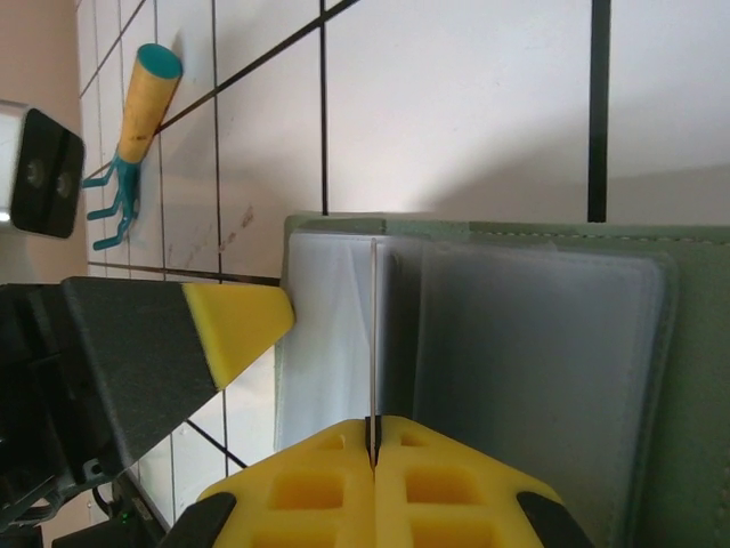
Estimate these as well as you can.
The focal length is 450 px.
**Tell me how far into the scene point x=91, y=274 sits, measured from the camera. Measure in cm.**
About 54.5 centimetres from the camera.

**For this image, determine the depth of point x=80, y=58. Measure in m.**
I'd estimate 0.533 metres.

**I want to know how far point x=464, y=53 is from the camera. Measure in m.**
About 0.119 metres from the camera.

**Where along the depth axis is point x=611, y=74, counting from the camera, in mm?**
The depth is 92 millimetres.

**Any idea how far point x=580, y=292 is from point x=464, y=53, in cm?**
Around 7.2 centimetres, point to point.

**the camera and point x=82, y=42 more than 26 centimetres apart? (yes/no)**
Yes

